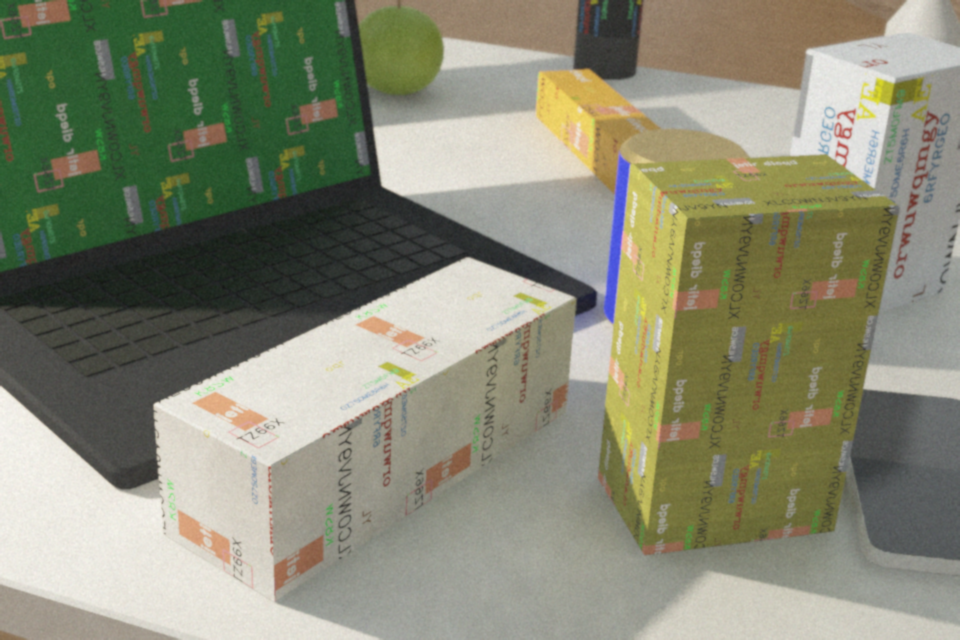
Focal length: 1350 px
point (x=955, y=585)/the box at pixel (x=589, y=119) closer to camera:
Point (x=955, y=585)
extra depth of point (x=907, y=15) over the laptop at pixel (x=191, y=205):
218 millimetres
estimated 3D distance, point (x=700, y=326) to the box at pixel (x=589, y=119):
498 millimetres
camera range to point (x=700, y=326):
554 millimetres
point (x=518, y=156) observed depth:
1058 millimetres
